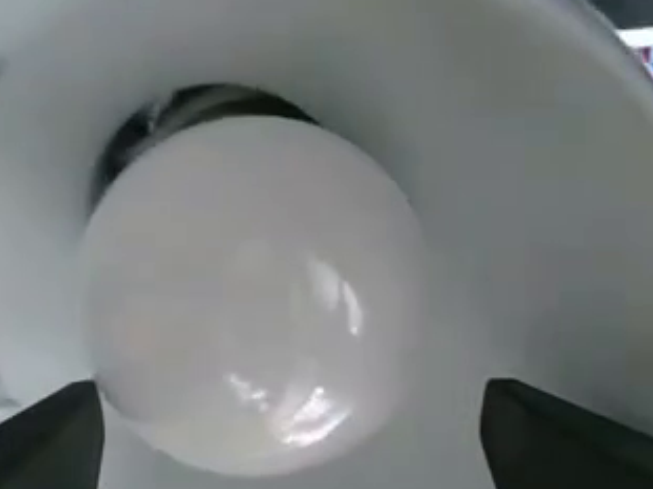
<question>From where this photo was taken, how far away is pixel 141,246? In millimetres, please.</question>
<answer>I'd say 116 millimetres.</answer>
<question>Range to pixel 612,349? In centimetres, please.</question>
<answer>The camera is 11.3 centimetres from pixel 612,349.</answer>
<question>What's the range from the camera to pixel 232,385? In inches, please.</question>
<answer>About 4.6 inches from the camera.</answer>
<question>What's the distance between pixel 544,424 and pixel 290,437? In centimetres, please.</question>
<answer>That's roughly 4.5 centimetres.</answer>
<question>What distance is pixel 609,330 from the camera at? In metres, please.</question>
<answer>That's 0.113 metres.</answer>
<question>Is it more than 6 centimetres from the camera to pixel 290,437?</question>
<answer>yes</answer>
